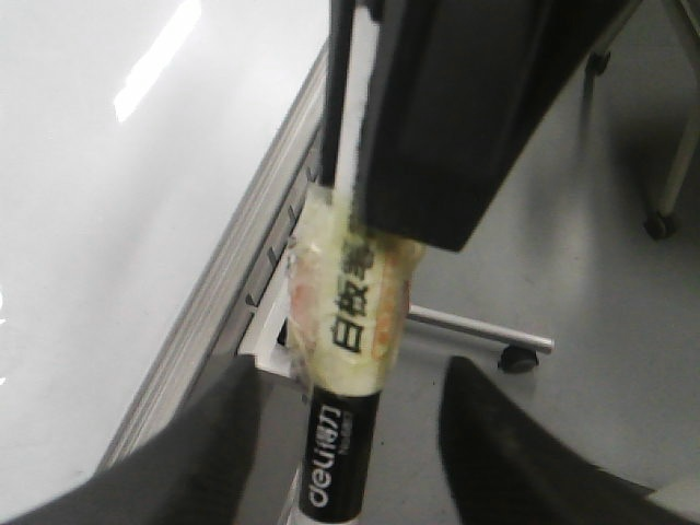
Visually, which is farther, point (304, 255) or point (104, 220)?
point (104, 220)

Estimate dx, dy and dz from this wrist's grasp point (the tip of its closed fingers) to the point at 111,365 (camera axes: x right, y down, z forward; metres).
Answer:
(-0.091, 0.015, 0.091)

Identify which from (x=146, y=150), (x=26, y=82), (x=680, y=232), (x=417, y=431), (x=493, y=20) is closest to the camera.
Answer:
(x=493, y=20)

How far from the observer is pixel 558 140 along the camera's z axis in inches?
57.95

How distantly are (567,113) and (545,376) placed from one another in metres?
0.783

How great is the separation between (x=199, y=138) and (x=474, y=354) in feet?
3.310

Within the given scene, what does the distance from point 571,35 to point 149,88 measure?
184 mm

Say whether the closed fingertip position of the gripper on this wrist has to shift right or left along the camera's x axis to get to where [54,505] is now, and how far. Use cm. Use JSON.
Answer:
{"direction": "left", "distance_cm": 3.4}

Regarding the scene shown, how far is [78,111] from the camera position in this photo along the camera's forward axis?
8.24 inches

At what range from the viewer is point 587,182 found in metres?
1.384

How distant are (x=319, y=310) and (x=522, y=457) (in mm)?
49

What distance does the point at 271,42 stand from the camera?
0.897ft

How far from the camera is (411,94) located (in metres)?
0.099

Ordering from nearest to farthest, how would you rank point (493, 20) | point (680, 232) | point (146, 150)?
point (493, 20)
point (146, 150)
point (680, 232)

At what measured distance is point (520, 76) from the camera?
9.7 centimetres

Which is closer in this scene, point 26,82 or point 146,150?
point 26,82

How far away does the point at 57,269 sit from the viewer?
0.199 metres

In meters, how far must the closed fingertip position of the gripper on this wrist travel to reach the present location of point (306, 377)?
0.012

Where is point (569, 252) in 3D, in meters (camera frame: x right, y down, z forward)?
(0.515, 0.027, 1.278)

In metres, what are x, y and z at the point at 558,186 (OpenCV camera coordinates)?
(0.531, -0.139, 1.385)

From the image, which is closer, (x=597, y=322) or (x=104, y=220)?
(x=104, y=220)

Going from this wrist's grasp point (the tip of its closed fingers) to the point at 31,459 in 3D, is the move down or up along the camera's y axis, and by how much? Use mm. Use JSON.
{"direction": "down", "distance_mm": 42}

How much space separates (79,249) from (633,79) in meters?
1.717

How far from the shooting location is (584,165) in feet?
4.638

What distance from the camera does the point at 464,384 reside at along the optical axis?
11.2cm

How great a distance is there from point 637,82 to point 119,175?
168.3 centimetres

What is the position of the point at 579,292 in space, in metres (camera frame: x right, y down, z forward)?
(0.514, 0.117, 1.222)
